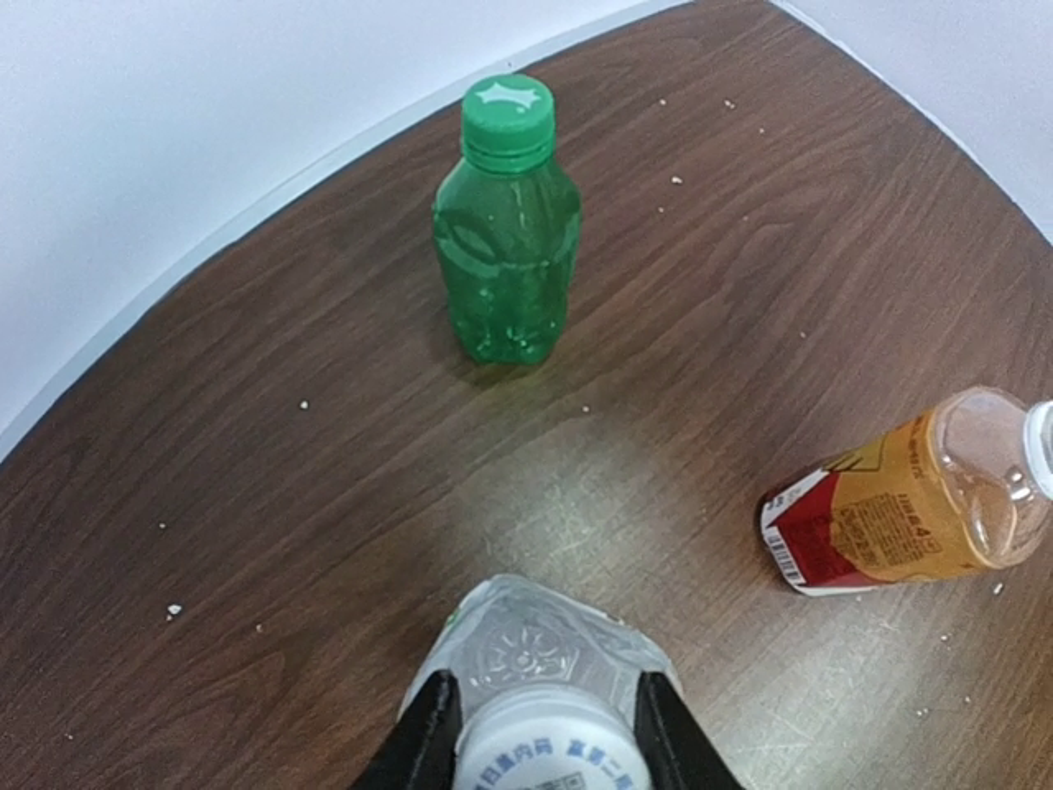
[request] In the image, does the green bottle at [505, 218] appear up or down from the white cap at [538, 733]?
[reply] Up
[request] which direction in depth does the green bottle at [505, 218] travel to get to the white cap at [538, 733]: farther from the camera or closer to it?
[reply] Closer
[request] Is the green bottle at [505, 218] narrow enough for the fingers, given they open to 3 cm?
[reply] No
